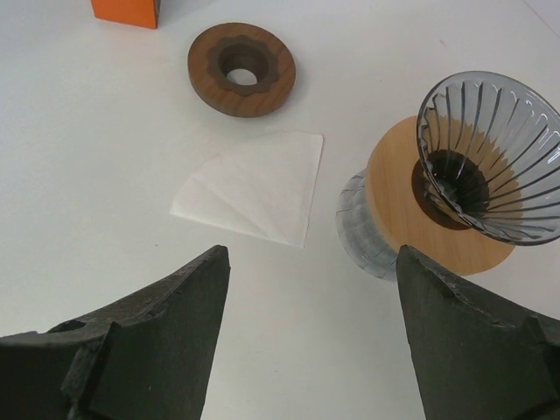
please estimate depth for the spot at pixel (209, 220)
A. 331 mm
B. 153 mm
A
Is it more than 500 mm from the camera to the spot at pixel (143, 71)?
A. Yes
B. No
B
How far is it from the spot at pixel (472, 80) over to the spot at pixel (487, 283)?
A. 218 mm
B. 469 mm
A
